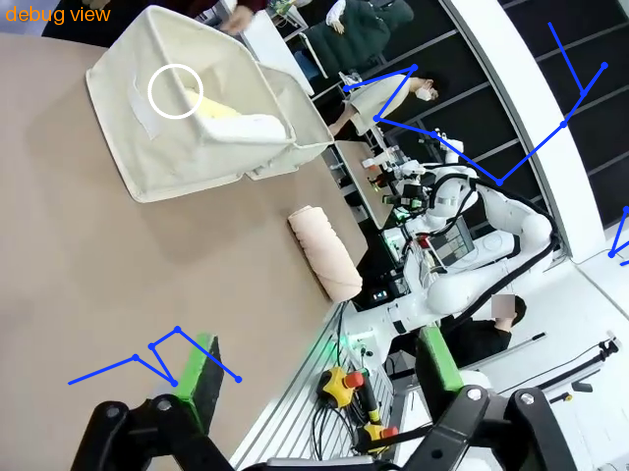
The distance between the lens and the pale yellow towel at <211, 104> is 53 centimetres.
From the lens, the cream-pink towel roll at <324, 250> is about 73 centimetres away.
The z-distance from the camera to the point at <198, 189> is 52 centimetres.
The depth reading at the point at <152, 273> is 38 centimetres.
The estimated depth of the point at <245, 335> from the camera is 48 centimetres.
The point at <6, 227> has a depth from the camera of 23 centimetres.
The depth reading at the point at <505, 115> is 408 centimetres.
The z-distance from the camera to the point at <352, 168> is 212 centimetres.
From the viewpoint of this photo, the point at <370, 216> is 208 centimetres away.
